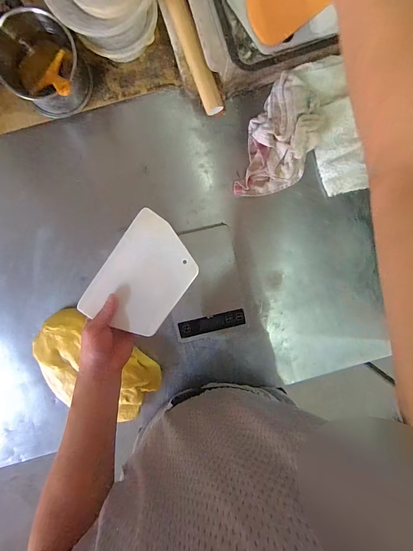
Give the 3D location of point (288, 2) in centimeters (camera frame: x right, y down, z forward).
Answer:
(11.6, -38.5, 42.8)

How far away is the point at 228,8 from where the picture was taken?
0.435 m

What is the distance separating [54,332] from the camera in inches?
24.45

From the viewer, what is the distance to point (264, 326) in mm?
688

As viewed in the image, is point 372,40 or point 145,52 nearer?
point 372,40

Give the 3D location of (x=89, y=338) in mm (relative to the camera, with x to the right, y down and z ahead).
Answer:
(-177, 94, 455)

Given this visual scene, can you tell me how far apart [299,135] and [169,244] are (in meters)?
0.334

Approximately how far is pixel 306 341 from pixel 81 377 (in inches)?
19.48

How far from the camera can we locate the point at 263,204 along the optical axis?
25.04 inches

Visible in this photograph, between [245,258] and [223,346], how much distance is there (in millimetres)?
204

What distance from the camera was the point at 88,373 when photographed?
451mm

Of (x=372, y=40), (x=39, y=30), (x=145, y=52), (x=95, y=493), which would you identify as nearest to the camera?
(x=372, y=40)

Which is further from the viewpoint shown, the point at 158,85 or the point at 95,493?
the point at 158,85

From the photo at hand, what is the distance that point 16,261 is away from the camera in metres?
0.657

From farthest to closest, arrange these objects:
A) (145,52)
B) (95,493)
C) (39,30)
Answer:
(145,52) > (39,30) > (95,493)

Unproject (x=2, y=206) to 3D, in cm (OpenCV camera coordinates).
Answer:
(-43.6, -14.6, 64.7)

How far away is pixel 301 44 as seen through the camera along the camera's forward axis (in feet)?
1.422

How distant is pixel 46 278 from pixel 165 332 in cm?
28.2

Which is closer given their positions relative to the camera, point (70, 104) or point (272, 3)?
point (272, 3)

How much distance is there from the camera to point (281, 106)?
56.8 cm

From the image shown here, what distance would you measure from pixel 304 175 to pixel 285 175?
0.172 ft

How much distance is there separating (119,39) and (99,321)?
0.460m

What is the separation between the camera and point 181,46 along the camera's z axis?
1.660ft
